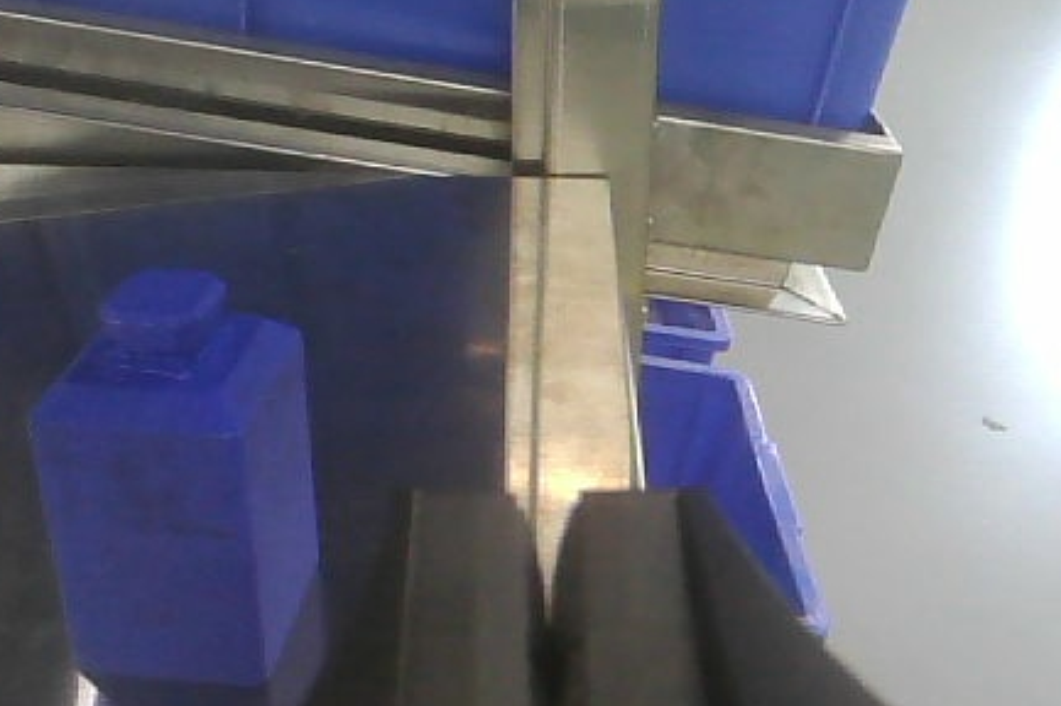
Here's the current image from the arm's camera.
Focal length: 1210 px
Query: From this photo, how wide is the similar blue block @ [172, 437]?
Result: 0.058 meters.
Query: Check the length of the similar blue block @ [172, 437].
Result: 0.093 meters.
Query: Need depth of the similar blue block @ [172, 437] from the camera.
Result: 0.250 meters.
